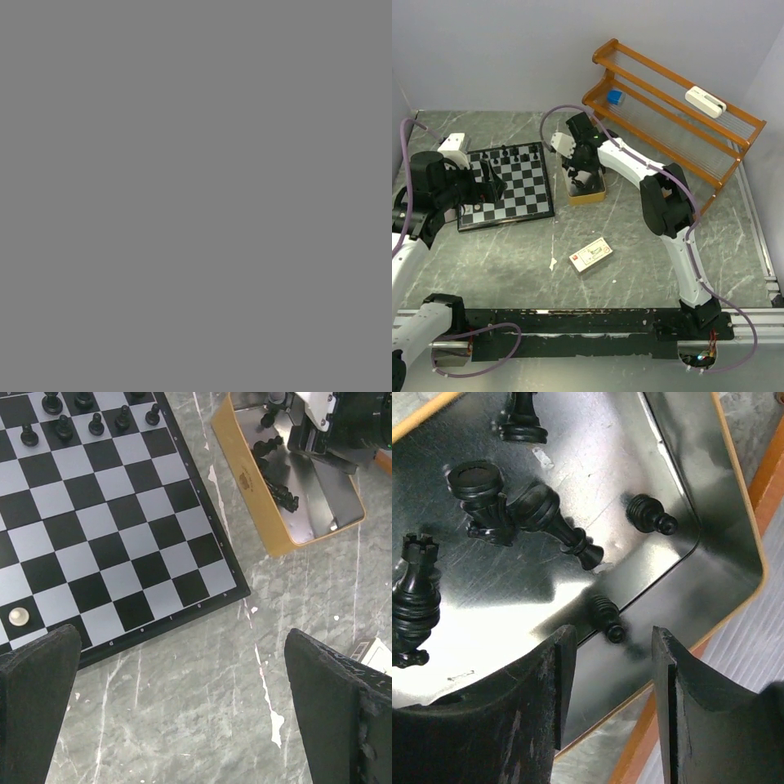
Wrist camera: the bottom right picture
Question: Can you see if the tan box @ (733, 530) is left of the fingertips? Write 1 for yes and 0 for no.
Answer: 0

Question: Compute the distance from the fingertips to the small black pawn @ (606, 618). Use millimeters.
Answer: 22 millimetres

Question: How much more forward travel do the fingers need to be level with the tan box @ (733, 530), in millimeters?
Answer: 31 millimetres

